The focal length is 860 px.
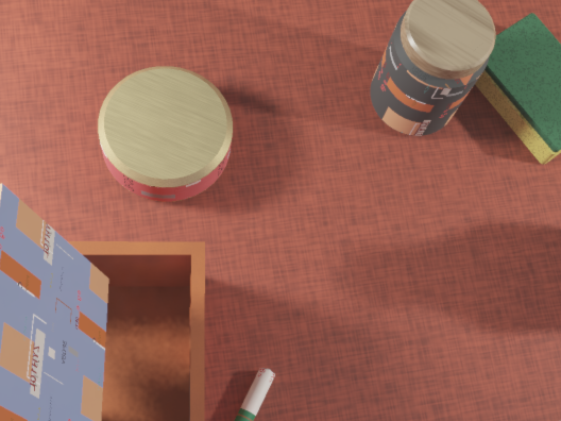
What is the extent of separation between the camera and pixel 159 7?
622mm

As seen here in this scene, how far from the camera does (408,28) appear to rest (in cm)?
52.3

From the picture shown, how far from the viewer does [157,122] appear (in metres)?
0.55

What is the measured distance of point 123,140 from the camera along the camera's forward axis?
54.8 cm

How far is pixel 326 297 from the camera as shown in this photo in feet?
1.85

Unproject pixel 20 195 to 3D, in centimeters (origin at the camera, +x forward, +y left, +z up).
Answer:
(56.6, 16.7, 1.0)

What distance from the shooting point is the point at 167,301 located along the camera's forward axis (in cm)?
55.0

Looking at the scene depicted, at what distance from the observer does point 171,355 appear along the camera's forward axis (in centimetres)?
53.9

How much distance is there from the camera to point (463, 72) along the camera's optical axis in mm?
524

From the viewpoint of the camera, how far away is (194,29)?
0.62 metres

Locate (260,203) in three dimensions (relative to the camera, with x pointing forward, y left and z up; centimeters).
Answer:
(58.1, 1.3, 0.5)

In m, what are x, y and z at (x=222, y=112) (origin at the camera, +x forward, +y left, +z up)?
(0.562, 0.037, 0.064)
